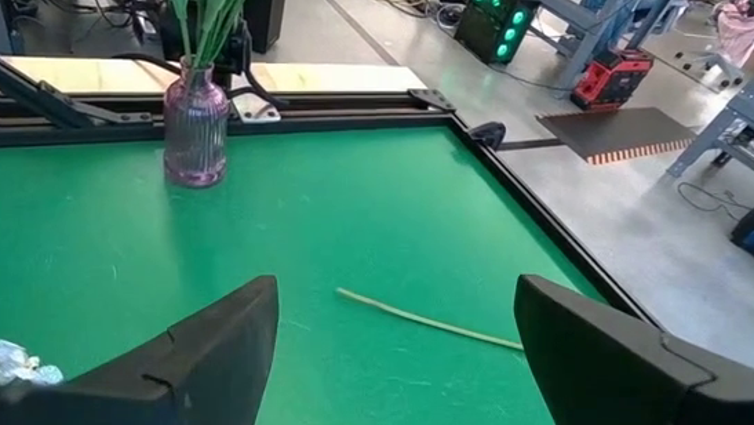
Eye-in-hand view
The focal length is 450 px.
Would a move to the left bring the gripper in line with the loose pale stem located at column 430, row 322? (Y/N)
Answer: N
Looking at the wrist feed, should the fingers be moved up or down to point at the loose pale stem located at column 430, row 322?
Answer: Down
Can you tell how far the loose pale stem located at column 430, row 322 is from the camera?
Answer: 42.5 cm
